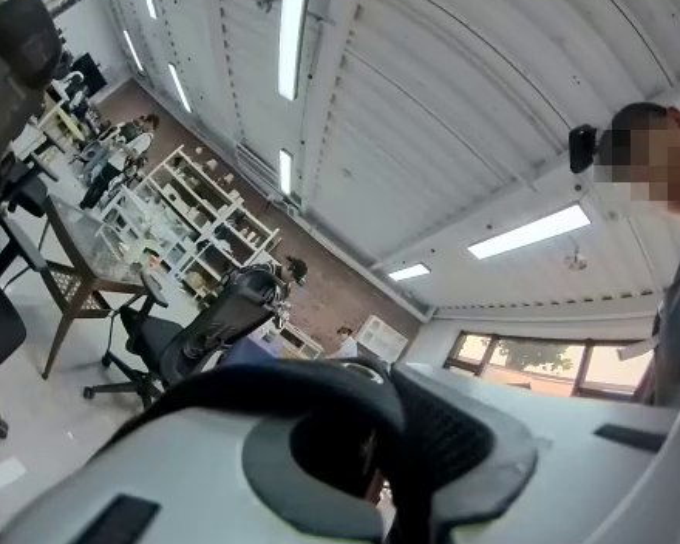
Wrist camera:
Tell me which of pixel (x=589, y=172) and pixel (x=373, y=221) sits nearer to the lens.
Answer:
pixel (x=589, y=172)
Tell me which of pixel (x=342, y=81) and pixel (x=418, y=295) sits nearer to the lens.
Answer:
pixel (x=342, y=81)
Tell me which of pixel (x=241, y=209) and pixel (x=456, y=183) sits nearer to the lens.
Answer:
pixel (x=456, y=183)
How much distance separates the camera from pixel (x=183, y=367)?
Answer:
3.7 feet
what's the real distance pixel (x=241, y=209) to pixel (x=373, y=221)
Answer:
8.8 feet
Checking: how far is pixel (x=456, y=183) from pixel (x=418, y=295)?
Answer:
12.0 feet
Find the real distance, not the image one, between pixel (x=589, y=172) and pixel (x=183, y=367).
Answer:
9.5 feet
